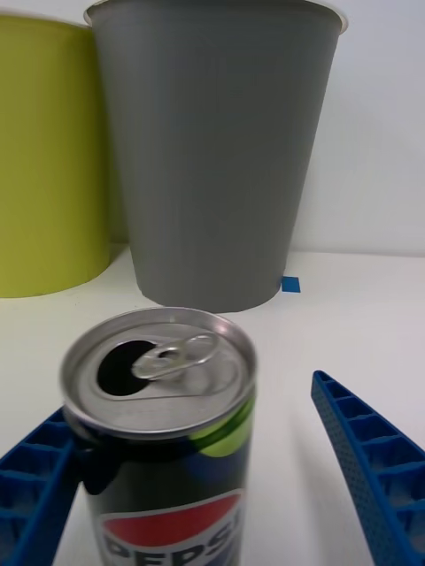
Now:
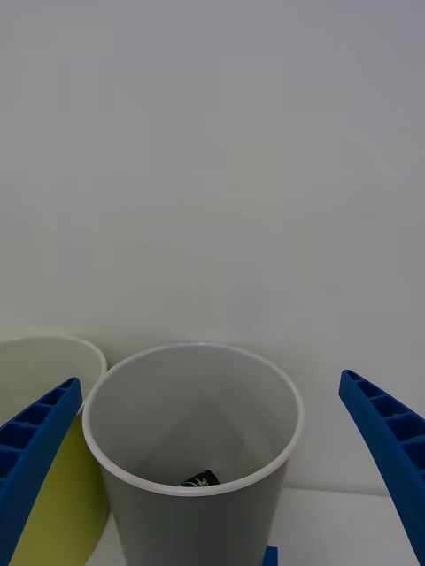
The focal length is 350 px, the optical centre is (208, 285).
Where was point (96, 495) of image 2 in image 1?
[97, 203]
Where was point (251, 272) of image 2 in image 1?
out of view
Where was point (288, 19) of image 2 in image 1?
out of view
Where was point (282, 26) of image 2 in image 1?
out of view
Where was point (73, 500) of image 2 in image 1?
[71, 173]
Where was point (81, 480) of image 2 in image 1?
[81, 155]
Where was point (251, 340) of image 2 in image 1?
hidden
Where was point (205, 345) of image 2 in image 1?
hidden
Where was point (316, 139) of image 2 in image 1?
out of view
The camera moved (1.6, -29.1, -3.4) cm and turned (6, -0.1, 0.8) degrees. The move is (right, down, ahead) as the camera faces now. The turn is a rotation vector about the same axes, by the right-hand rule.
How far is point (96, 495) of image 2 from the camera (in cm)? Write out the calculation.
Match in image 1: (97, 203)
Lens distortion: small
Corrected for the turn = (97, 203) rotated by (-6, 0.1, -0.8) degrees = (99, 242)
Shift in y = 242 − 495 = -253 px
Pixels from centre = 242 − 285 = -43 px
Depth = (focal length × move down − pixels from centre × move ahead) / shift = (350 × (-29.1) − (-43) × (-3.4)) / (-253) = (-10185 − 146.2) / (-253) = -10331.2 / (-253) = 40.8 cm
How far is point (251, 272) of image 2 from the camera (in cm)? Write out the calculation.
Match in image 1: out of view, so can't triangulate
Estimated depth ≈ 39.1 cm
